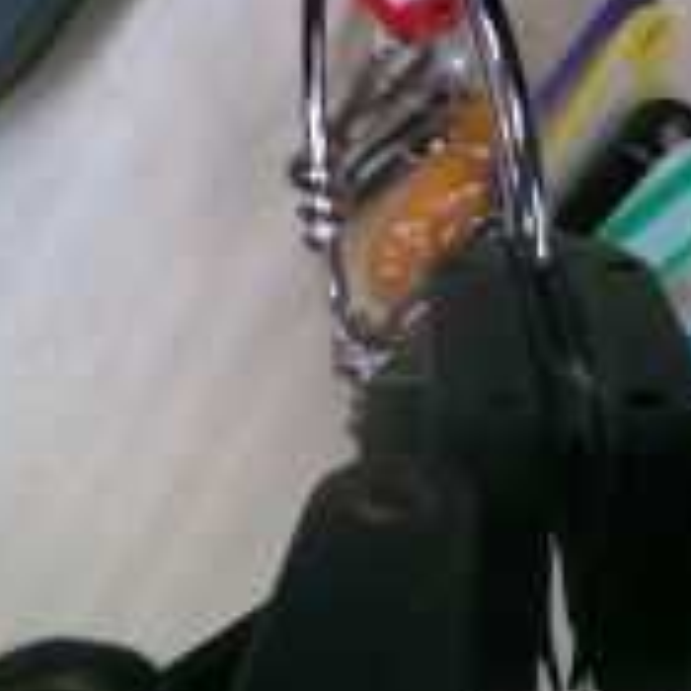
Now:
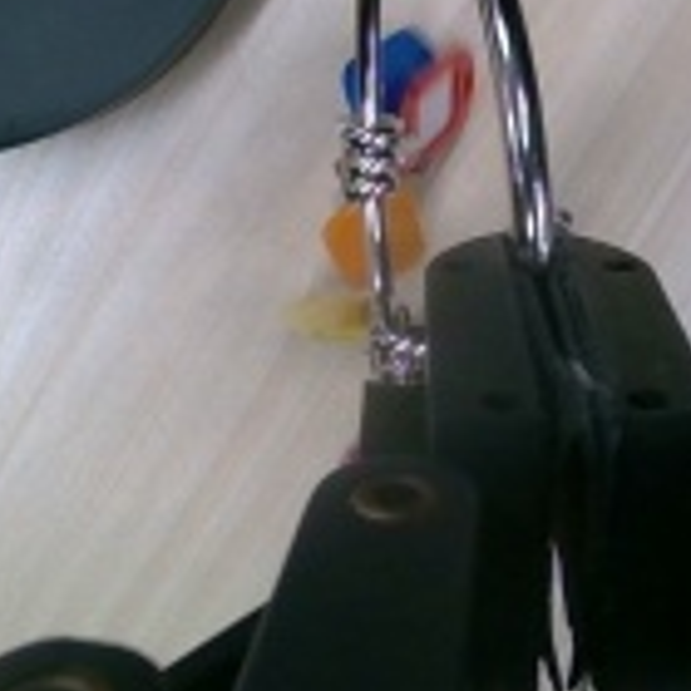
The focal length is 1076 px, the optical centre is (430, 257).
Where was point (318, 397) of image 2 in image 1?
[243, 509]
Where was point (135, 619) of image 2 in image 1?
out of view
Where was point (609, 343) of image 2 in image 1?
on the gripper
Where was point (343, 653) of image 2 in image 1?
on the gripper
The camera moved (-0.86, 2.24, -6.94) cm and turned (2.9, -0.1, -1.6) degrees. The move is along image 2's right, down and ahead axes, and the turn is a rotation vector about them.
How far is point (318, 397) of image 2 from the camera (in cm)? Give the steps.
Match in image 1: (243, 509)
Lens distortion: small
Without the rotation = (243, 509) rotated by (-2.9, 0.1, 1.6) degrees = (235, 562)
Parallax in y = 562 - 397 = 165 px
Pixels from centre = 562 - 257 = 305 px
Depth = (focal length · move down - pixels from centre · move ahead) / parallax = (1076 · 2.24 - 305 · (-6.94)) / 165 = (2410.24 - (-2116.7)) / 165 = 4526.94 / 165 = 27.4 cm
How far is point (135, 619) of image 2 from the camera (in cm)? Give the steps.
Match in image 1: out of view, so can't triangulate
Estimated depth ≈ 27.9 cm
